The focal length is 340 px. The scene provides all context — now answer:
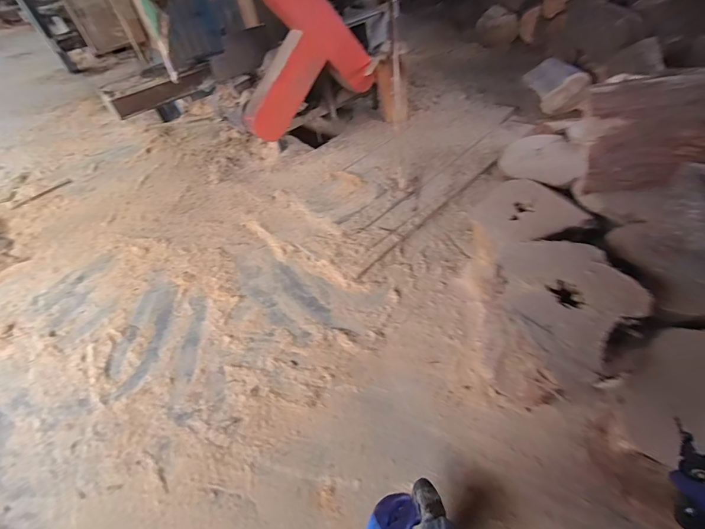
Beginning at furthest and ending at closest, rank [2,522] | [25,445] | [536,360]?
[25,445]
[2,522]
[536,360]

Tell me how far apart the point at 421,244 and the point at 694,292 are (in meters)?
1.252

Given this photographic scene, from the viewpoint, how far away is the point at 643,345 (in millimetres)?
1133

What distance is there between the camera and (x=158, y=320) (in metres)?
1.948

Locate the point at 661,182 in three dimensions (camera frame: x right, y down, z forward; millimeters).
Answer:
(1107, -294, 1222)

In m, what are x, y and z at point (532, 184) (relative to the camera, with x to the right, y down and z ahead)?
(0.834, -0.372, 1.583)

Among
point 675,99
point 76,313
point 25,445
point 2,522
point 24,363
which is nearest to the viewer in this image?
point 675,99

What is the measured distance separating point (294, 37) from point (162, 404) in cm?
248.3

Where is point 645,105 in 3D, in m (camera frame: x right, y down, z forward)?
(1.048, -0.570, 1.219)

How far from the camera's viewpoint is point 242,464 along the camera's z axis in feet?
4.640

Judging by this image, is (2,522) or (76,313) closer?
(2,522)

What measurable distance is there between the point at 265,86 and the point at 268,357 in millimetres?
1985

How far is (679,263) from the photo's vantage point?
106.9 centimetres

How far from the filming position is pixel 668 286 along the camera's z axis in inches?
46.55

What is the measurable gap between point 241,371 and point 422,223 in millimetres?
1412

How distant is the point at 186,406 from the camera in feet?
5.286

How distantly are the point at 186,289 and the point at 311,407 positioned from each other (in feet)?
3.593

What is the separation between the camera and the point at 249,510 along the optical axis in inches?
51.11

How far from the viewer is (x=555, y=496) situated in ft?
4.061

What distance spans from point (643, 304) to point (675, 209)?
1.127 ft

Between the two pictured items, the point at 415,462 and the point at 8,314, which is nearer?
the point at 415,462

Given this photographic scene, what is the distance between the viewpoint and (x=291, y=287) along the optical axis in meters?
2.040

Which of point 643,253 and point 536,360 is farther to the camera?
point 643,253
